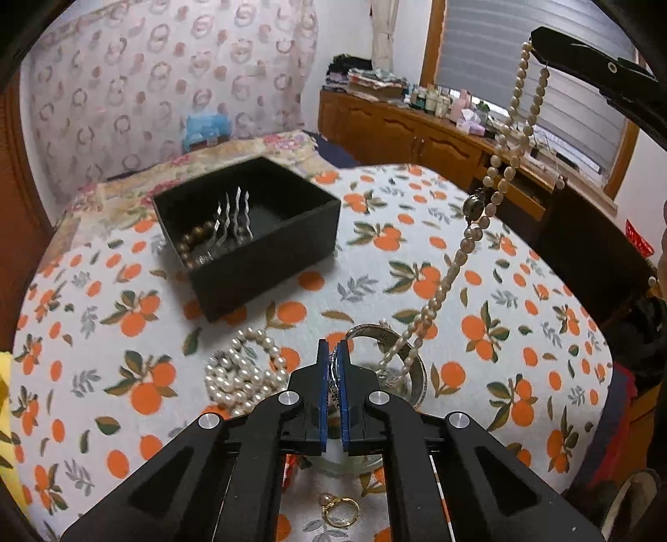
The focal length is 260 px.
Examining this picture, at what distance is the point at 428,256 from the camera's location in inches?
9.80

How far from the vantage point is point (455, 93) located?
4.210 feet

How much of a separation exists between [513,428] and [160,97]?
2.195 m

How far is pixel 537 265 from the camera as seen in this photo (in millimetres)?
271

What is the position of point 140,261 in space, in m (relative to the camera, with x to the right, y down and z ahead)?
(-0.194, -0.023, 0.205)

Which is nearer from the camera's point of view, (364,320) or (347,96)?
(364,320)

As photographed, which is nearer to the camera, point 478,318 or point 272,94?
point 478,318

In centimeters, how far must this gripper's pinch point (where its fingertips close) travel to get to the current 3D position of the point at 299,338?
5.1

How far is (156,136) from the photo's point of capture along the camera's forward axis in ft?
4.322

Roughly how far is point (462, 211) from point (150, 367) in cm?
40.2

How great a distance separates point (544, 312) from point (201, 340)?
1.104ft

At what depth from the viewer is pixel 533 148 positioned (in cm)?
95.9

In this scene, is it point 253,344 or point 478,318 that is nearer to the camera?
point 253,344

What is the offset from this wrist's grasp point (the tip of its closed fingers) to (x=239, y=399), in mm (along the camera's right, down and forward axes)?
(-54, 32, 1)

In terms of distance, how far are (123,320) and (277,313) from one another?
13.8 cm

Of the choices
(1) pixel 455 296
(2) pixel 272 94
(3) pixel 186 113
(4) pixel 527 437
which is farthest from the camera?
(2) pixel 272 94

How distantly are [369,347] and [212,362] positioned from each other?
4.30 inches

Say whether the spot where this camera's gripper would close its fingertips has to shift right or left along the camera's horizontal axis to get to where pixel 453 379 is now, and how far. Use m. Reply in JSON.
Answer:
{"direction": "right", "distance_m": 0.088}

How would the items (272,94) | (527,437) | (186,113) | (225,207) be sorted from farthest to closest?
(272,94) > (186,113) > (225,207) > (527,437)

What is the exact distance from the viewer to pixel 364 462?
0.122m

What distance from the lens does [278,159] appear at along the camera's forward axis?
1.067 m

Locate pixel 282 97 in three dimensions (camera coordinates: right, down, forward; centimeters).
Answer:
(-40.4, -148.1, 161.2)

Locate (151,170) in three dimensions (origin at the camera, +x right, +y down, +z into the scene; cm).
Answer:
(-90.7, -56.6, 95.1)

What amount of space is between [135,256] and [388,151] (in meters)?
1.614

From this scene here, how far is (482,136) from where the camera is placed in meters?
1.081

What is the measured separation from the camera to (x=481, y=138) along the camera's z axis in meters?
1.052

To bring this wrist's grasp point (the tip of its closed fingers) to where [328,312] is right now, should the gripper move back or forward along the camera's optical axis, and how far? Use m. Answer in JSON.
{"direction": "forward", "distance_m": 0.062}
